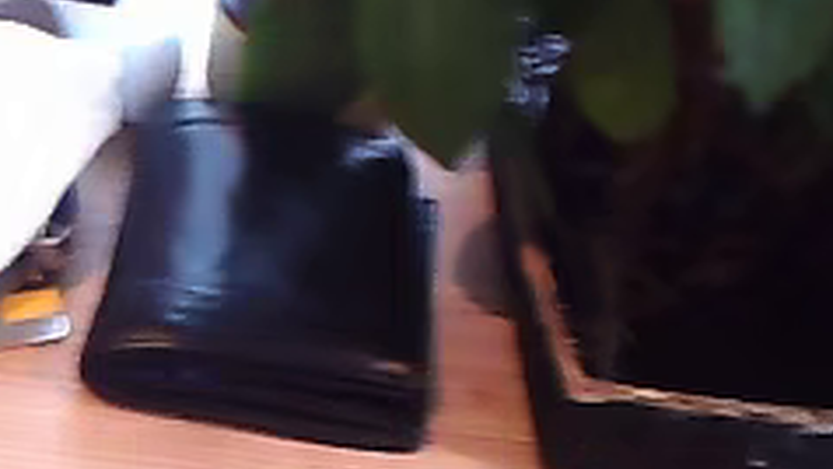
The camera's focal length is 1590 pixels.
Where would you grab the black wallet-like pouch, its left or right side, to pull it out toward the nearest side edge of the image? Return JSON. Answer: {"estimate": "left"}
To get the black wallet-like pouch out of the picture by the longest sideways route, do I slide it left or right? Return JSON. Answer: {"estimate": "right"}
